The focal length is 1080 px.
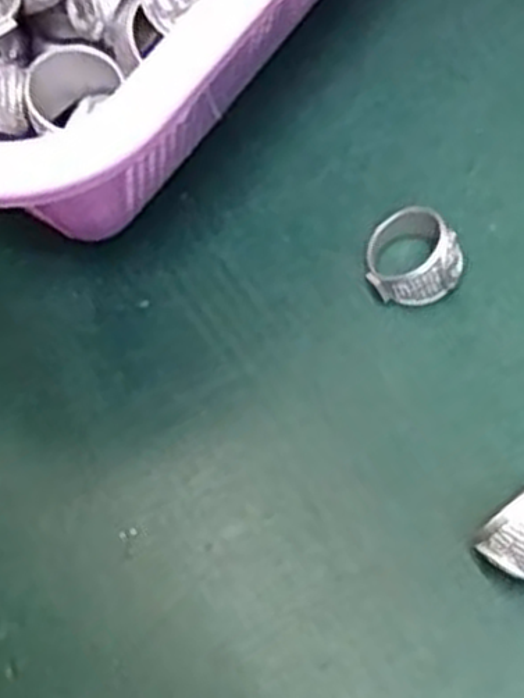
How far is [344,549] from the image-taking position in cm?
26.9

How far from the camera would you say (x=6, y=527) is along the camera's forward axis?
0.280m

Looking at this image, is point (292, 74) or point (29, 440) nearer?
point (29, 440)

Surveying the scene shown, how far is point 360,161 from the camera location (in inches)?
12.52

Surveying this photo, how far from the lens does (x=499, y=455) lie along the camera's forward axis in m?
0.277

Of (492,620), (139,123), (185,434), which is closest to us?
(139,123)

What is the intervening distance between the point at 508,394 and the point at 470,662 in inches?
2.83

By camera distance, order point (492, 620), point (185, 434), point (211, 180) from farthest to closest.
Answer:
point (211, 180) > point (185, 434) > point (492, 620)

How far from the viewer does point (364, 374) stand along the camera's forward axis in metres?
0.291

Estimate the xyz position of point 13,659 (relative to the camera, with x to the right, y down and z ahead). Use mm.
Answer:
(-61, 76, 266)

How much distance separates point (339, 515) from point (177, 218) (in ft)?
0.326

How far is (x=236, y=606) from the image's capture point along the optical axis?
0.265m

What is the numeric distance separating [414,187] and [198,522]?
0.379 feet

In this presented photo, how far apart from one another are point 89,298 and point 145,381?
3.1 cm

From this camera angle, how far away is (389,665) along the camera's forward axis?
255 millimetres

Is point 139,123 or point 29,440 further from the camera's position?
point 29,440

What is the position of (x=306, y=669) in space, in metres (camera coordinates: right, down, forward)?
(0.011, 0.077, 0.257)

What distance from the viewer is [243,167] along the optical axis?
319mm

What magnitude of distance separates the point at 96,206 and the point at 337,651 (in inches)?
5.00

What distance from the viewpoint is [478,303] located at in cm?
29.6

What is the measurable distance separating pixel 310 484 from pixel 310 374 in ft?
0.103

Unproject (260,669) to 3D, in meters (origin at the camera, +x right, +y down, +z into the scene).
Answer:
(0.000, 0.077, 0.258)
